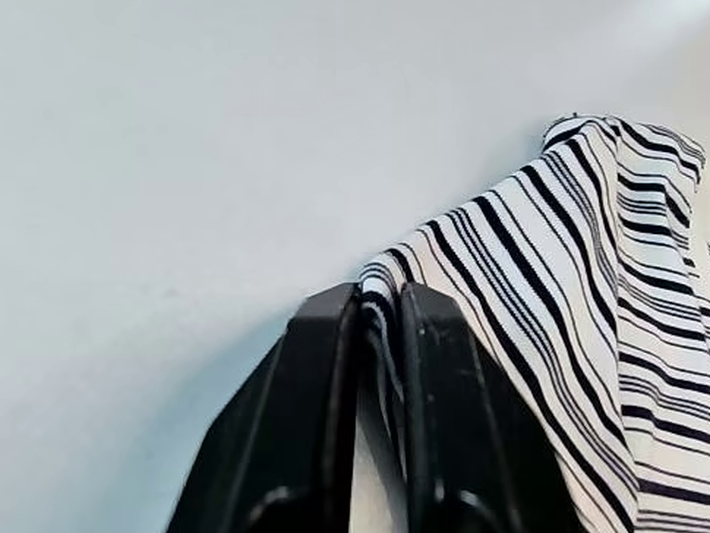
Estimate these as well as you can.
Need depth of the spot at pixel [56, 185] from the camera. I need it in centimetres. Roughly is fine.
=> Estimated at 9 cm.
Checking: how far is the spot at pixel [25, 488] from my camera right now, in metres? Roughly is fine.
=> 0.07 m or so.
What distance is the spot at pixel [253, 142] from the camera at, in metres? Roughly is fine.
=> Somewhere near 0.11 m.
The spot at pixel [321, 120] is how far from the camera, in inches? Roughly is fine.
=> Estimated at 5 in.
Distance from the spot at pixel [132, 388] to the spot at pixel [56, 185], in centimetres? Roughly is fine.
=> About 4 cm apart.
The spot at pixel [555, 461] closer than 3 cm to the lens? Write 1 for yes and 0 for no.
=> 0
